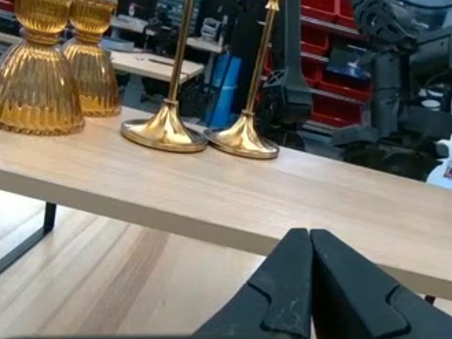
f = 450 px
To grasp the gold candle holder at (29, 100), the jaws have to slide left.
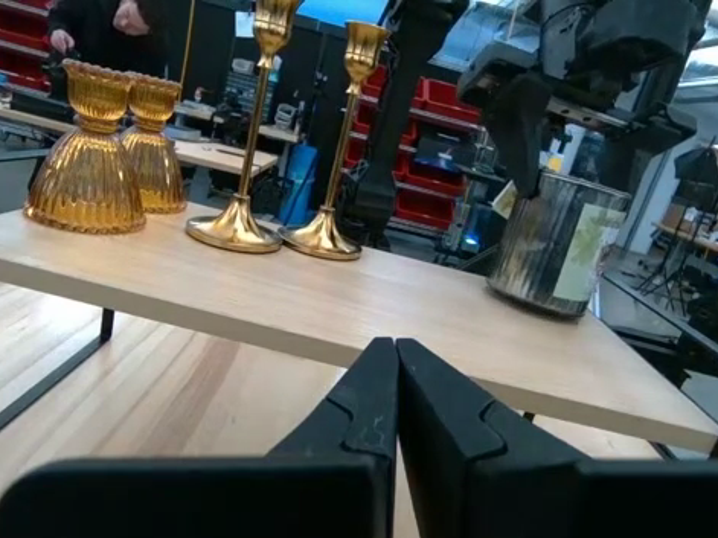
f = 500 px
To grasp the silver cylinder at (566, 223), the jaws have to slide right.
